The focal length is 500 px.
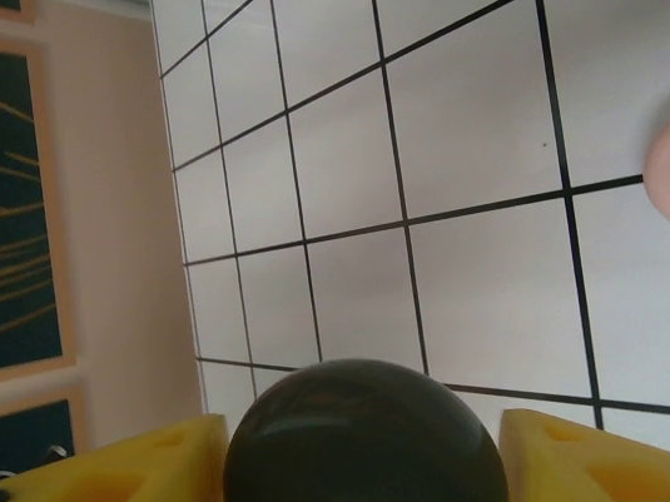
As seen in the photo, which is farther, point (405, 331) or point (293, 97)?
point (293, 97)

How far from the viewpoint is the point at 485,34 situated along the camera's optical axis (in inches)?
9.95

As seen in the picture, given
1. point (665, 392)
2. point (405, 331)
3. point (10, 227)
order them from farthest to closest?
point (10, 227)
point (405, 331)
point (665, 392)

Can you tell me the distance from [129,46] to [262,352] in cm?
39.6

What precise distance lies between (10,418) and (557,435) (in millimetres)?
538

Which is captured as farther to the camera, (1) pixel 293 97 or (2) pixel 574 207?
(1) pixel 293 97

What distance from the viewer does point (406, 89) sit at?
0.962 feet

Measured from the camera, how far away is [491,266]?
26.2 centimetres

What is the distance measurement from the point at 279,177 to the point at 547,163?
0.708 ft

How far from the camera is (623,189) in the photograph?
21.1 cm

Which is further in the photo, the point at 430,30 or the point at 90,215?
the point at 90,215

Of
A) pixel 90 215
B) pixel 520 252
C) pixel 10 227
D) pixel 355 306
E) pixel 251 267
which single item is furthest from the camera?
pixel 90 215

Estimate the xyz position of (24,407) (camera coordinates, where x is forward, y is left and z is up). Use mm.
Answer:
(481, 299, -151)

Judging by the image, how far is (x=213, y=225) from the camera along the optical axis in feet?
1.57

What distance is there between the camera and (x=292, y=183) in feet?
1.25

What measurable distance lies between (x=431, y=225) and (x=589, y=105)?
10.5cm

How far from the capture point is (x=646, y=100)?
201 millimetres

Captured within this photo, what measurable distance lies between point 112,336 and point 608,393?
18.89 inches

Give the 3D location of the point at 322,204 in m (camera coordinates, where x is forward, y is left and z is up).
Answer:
(0.358, 0.009, 0.033)

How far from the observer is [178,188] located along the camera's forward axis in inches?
20.67

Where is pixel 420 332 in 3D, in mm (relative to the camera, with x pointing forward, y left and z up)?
(303, -52, -50)

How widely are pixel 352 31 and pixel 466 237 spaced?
0.513 ft

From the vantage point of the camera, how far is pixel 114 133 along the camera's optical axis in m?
0.56
